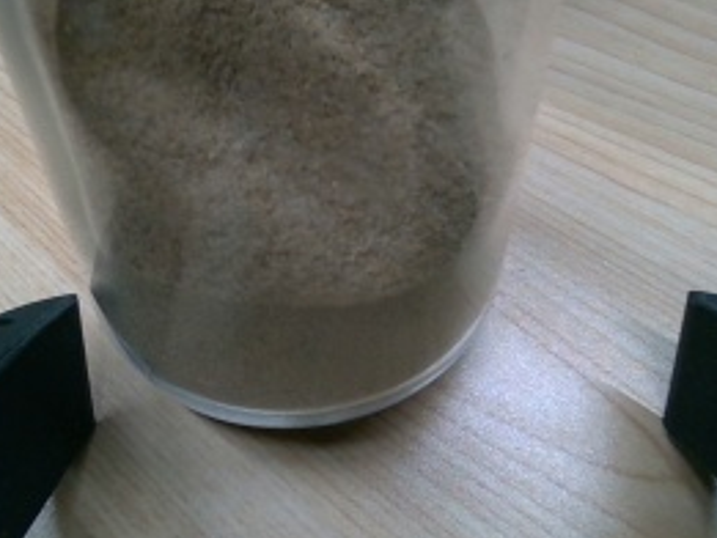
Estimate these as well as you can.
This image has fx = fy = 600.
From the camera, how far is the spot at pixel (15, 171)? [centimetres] It's about 9.3 centimetres away.
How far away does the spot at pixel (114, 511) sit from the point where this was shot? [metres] The depth is 0.063 metres.
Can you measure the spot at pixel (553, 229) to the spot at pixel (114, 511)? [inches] Around 2.8 inches, point to point.
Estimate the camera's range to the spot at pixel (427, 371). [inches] It's roughly 2.7 inches from the lens.
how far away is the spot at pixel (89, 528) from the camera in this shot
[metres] About 0.062 metres from the camera.
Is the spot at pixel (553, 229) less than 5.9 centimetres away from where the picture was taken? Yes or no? no
